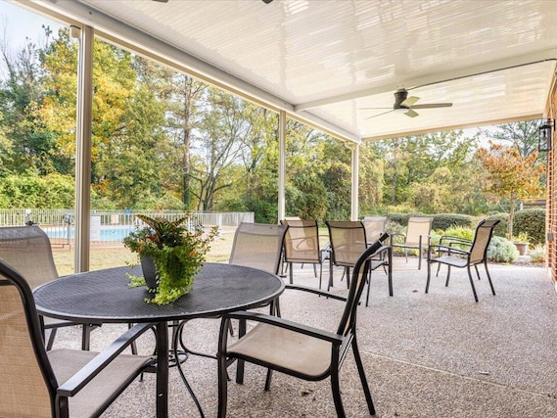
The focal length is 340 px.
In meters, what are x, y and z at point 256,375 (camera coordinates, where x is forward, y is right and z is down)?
(2.30, -0.14, 1.13)

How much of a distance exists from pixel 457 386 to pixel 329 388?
0.81m

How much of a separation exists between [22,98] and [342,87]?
14.3 ft

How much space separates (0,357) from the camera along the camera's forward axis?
1029 millimetres

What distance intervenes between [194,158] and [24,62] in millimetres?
3551

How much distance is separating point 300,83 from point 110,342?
4443 mm

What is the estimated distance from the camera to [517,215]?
9.21 m

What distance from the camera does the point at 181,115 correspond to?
6702mm

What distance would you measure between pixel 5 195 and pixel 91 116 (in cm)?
104

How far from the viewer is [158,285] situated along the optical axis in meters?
1.76

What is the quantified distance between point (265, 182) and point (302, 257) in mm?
4091

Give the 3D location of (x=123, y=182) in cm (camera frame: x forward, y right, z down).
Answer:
(500, -225, -39)

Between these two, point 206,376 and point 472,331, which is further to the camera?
point 472,331

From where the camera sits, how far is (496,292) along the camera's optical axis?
4.59 metres

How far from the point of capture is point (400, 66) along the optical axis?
479 cm

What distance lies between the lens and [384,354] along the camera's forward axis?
2.60 meters

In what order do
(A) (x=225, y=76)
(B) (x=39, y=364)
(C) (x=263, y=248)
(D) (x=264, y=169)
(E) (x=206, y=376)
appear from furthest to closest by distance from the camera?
1. (D) (x=264, y=169)
2. (A) (x=225, y=76)
3. (C) (x=263, y=248)
4. (E) (x=206, y=376)
5. (B) (x=39, y=364)

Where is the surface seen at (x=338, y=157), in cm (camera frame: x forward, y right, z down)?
(1306, 231, -201)

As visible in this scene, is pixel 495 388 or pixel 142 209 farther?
pixel 142 209

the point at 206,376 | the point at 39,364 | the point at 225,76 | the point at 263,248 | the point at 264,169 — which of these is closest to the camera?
the point at 39,364

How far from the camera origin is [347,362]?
2.47 metres

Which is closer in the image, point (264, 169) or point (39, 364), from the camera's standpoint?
point (39, 364)

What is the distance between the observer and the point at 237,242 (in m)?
2.95
